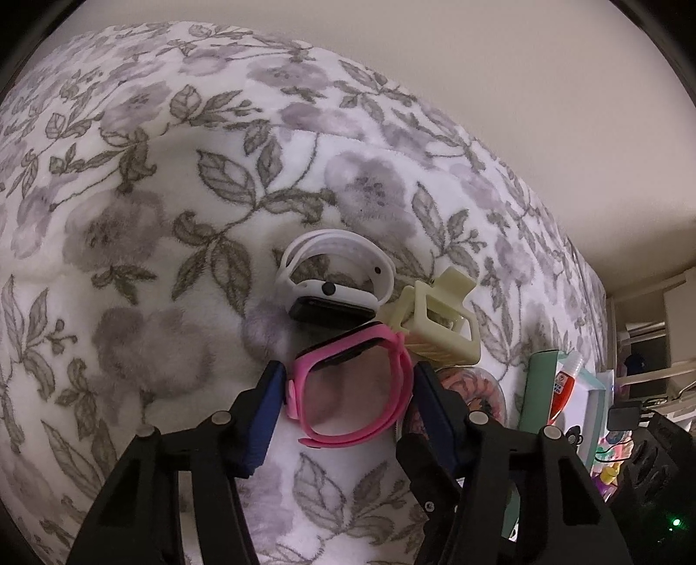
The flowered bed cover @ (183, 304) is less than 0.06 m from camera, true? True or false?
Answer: False.
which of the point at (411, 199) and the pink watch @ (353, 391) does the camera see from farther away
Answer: The point at (411, 199).
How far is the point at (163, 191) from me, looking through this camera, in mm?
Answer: Approximately 115 mm.
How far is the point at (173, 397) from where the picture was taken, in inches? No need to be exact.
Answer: Approximately 4 in.
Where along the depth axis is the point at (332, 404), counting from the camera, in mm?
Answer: Approximately 127 mm.
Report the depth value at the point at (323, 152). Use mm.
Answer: Approximately 156 mm.
